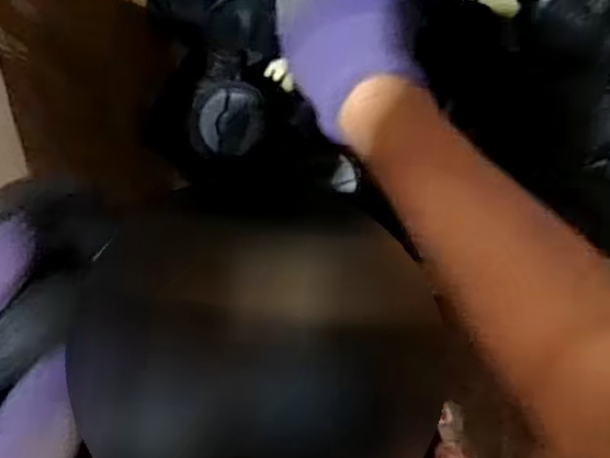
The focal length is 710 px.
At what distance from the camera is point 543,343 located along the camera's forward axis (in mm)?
312

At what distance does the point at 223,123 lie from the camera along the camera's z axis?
67.4cm

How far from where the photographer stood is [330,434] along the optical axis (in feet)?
2.589

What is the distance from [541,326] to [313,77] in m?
0.167

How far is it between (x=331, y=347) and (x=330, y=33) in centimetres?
47.7

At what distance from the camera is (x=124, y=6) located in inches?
28.28

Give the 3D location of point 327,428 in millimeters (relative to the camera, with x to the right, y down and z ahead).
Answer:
(23, 222, 791)

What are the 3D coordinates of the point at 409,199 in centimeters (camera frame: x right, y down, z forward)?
(5.0, -1.4, 35.8)

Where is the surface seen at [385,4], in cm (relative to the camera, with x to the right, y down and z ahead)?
(3.9, -11.2, 36.7)

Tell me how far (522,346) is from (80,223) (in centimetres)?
20.1

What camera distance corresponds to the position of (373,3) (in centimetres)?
36.6

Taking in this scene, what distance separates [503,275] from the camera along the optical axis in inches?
12.95

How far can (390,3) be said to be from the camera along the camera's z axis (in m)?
0.368

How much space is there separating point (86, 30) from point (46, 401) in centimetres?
54.7

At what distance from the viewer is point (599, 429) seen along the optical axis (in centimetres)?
29.1

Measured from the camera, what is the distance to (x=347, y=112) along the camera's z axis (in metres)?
0.370

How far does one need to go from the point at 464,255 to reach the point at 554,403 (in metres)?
0.075

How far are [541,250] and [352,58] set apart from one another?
0.133 meters
